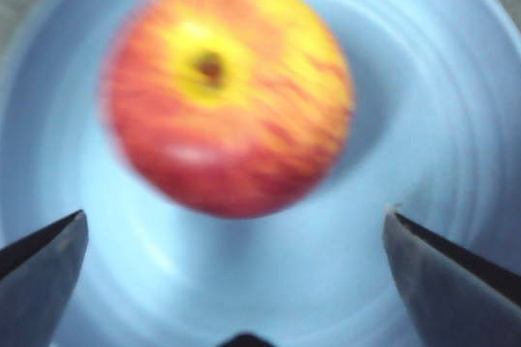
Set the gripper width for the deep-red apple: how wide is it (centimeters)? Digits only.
6.8

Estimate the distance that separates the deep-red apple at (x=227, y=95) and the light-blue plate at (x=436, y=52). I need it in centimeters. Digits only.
10.5

